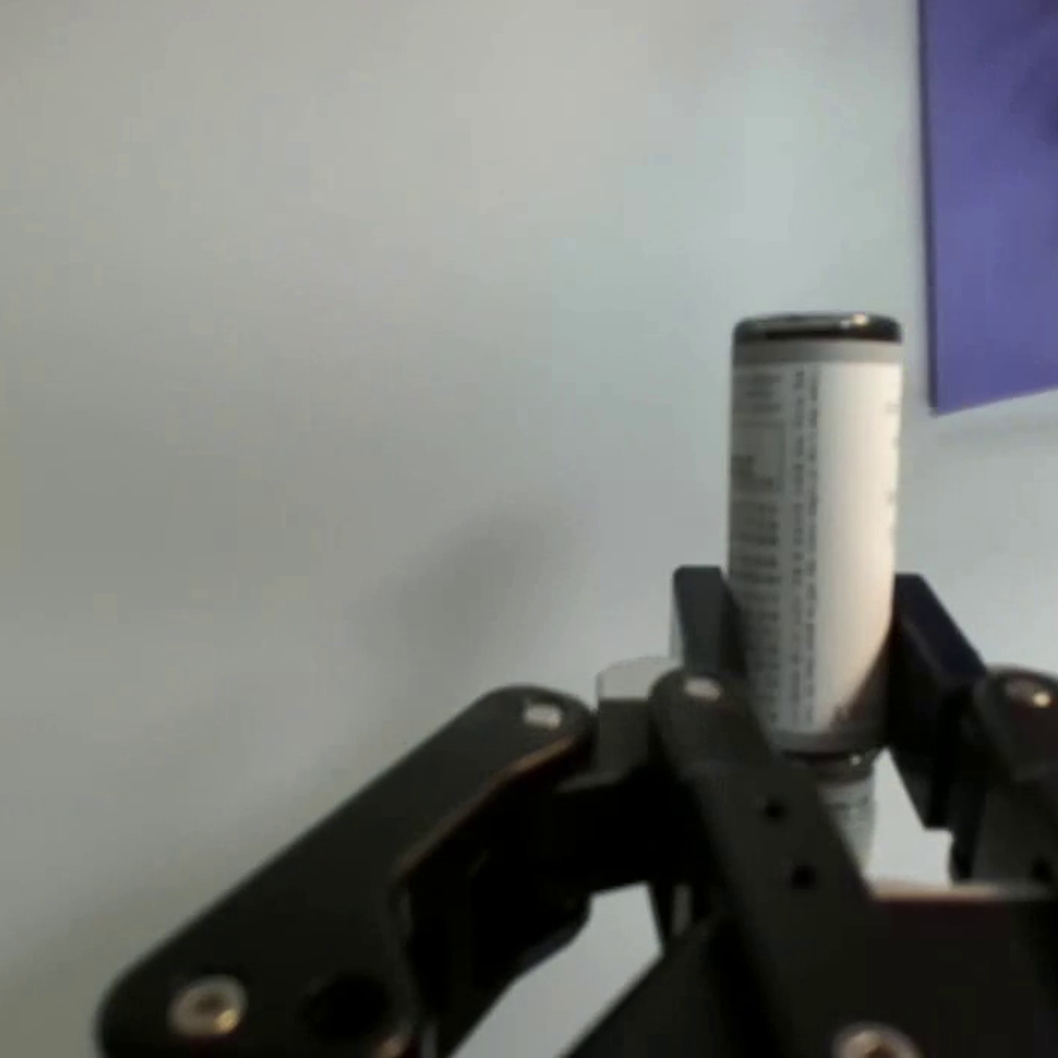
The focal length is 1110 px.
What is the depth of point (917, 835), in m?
0.330
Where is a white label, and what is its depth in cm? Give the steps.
Location: (817, 412)
Opposite edges: (808, 752), (817, 364)
Size in the image = sqrt((817 - 808)^2 + (752 - 364)^2) = 388 px
Physical size: about 5.4 cm
Distance from the camera = focal length * physical size / size in the image = 1110 * 5.4 / 388 = 15.4 cm
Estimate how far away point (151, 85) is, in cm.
20.5
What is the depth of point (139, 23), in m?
0.200
